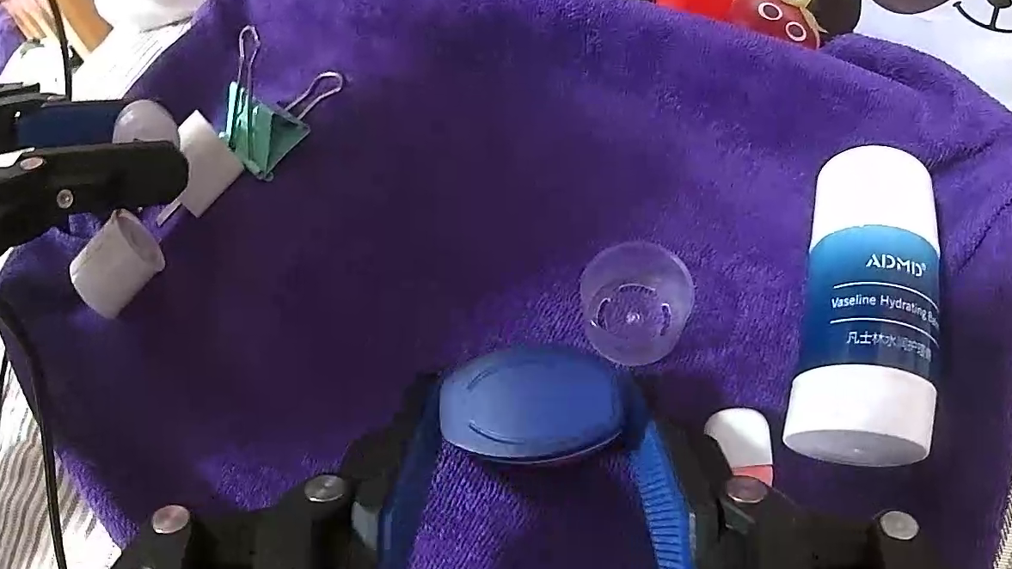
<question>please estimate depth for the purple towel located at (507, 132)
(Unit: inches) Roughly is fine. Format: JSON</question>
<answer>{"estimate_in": 7}</answer>
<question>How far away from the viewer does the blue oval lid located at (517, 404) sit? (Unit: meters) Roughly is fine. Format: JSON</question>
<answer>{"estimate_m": 0.10}</answer>
